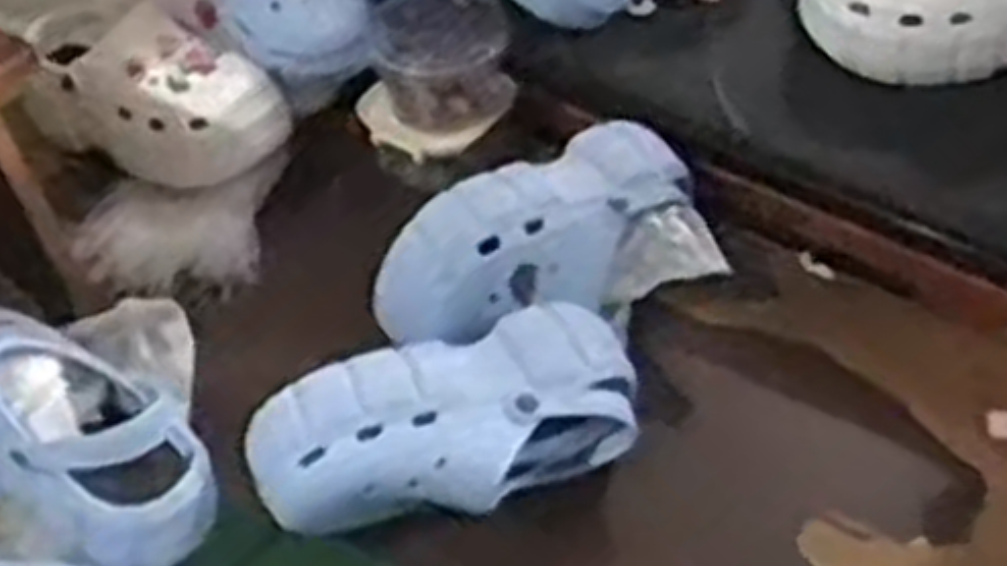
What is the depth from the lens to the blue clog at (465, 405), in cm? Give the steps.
Opposite edges: (253, 484), (636, 373)
True size across the view ≈ 27.2 cm
Size in the image = sqrt((636 - 253)^2 + (484 - 373)^2) = 399 px
Focal length ≈ 1540 px
Depth = focal length * true size / size in the image = 1540 * 27.2 / 399 = 105.0 cm
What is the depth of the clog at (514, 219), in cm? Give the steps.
Opposite edges: (374, 315), (692, 181)
True size across the view ≈ 26.2 cm
Size in the image = sqrt((692 - 374)^2 + (315 - 181)^2) = 345 px
Depth = focal length * true size / size in the image = 1540 * 26.2 / 345 = 117.0 cm
